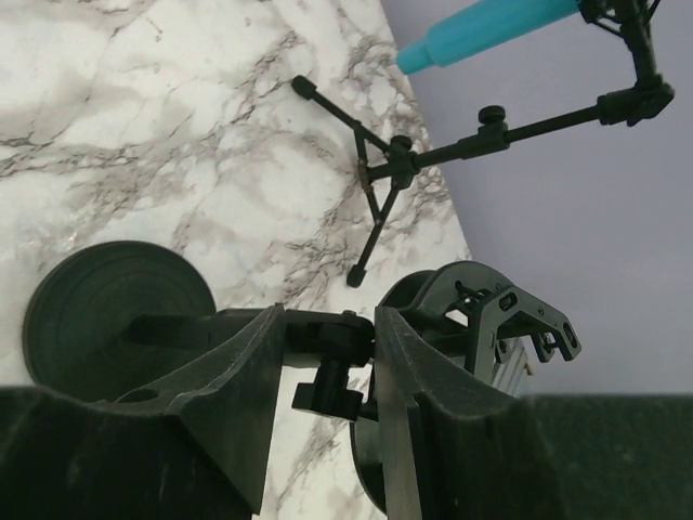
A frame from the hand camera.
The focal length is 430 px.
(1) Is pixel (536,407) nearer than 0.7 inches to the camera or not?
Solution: no
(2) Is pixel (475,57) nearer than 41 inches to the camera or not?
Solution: yes
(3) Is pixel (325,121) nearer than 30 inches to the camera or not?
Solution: yes
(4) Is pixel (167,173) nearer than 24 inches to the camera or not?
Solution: yes
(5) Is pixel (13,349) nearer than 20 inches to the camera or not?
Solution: yes
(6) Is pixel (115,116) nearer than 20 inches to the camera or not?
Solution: yes
